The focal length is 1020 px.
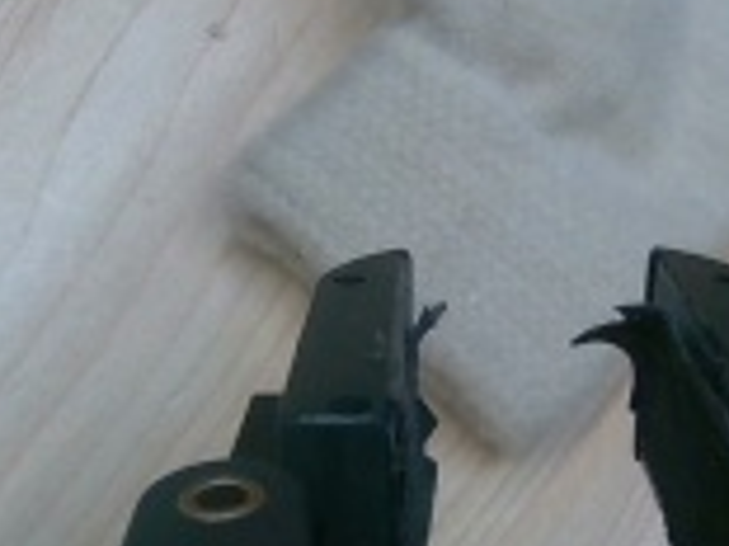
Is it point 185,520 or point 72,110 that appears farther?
point 72,110

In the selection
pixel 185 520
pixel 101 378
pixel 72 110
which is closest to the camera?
pixel 185 520

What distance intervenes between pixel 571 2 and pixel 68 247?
102 mm

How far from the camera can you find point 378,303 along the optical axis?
99 millimetres

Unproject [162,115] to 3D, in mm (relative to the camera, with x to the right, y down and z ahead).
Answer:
(-38, -30, 202)

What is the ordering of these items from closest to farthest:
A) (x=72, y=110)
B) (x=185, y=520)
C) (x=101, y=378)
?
(x=185, y=520) < (x=101, y=378) < (x=72, y=110)

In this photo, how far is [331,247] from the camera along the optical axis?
179 millimetres

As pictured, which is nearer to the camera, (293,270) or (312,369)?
(312,369)

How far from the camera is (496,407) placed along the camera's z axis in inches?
7.05

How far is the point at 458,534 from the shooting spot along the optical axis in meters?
0.175

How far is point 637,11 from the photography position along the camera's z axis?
202mm

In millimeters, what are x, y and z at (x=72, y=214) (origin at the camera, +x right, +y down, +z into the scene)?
(-52, -10, 191)

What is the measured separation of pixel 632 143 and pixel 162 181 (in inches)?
3.69

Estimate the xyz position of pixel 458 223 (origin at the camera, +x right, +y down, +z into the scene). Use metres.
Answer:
(0.017, -0.009, 0.185)

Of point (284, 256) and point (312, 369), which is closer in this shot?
point (312, 369)

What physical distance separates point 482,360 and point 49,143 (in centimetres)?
9.0

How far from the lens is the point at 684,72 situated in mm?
218

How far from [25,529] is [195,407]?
0.033 metres

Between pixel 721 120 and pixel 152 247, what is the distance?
0.123 m

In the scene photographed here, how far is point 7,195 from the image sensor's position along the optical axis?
0.191 meters

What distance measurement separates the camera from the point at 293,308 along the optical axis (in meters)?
0.189

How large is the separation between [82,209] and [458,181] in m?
0.069

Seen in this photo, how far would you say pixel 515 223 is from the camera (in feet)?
0.618
